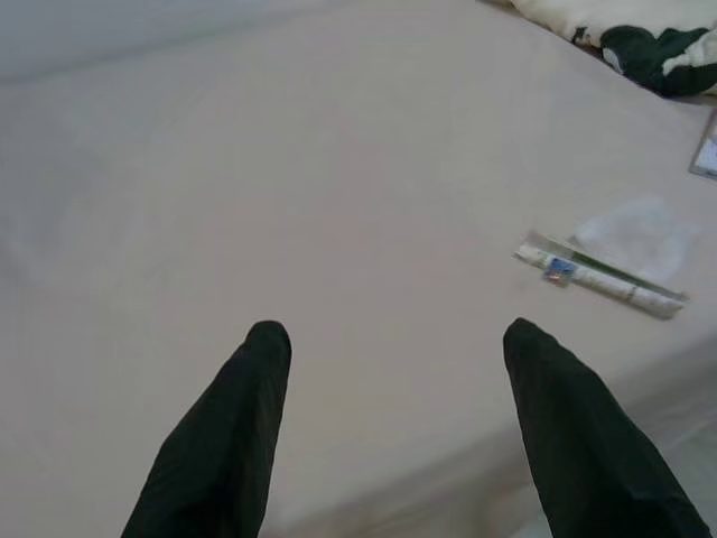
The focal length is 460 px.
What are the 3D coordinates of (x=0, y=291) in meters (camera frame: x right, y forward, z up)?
(-0.396, 0.498, -0.025)

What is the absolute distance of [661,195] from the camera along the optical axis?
1.589 feet

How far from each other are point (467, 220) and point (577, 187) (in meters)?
0.132

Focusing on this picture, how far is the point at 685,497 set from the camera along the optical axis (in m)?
0.061

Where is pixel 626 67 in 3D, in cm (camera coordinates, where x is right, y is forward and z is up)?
(36.1, 61.3, 27.3)

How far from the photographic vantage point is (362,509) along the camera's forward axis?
14.08 inches

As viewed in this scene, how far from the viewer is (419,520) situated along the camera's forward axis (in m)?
0.395

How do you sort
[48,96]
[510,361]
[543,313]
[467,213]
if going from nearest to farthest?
1. [510,361]
2. [543,313]
3. [467,213]
4. [48,96]

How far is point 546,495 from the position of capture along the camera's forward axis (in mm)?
80

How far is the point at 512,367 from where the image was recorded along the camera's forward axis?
100 mm

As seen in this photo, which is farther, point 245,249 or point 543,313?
point 245,249

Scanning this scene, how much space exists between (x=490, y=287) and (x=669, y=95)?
15.73 inches

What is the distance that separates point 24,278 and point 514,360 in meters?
0.578

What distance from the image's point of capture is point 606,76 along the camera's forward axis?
628 millimetres

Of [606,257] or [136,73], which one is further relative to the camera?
[136,73]

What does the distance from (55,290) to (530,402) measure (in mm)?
541

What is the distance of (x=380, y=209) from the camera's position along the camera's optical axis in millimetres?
515

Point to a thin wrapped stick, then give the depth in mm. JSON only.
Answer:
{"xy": [596, 278], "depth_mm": 419}
